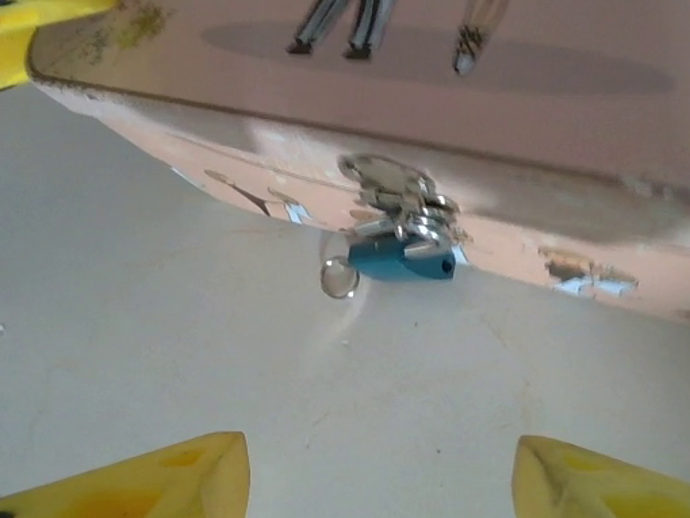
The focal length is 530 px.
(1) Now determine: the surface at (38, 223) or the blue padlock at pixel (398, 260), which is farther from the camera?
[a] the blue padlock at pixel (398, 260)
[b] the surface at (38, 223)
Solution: b
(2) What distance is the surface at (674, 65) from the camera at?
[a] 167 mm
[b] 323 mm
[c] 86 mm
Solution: c
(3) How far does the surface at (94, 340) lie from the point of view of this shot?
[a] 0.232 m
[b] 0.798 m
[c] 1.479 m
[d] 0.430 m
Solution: a
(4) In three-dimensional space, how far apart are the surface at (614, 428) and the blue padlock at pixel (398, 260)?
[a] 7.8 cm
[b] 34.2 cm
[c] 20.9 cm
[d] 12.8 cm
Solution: a
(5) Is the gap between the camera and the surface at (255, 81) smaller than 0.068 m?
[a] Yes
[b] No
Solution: b
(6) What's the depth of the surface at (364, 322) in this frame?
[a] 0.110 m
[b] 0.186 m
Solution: b
